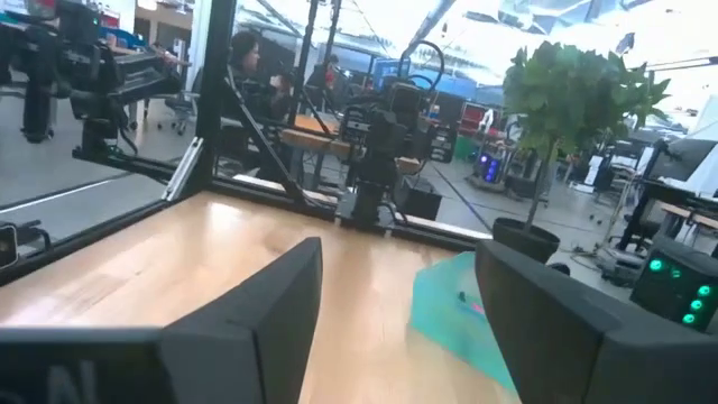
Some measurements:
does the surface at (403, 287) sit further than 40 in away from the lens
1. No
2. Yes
1. No

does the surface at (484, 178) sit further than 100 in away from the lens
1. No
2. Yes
2. Yes

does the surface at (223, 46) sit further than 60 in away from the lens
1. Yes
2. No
2. No

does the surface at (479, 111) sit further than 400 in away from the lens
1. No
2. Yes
1. No

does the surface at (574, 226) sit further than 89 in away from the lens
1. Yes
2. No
1. Yes

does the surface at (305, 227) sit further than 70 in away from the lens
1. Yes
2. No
2. No

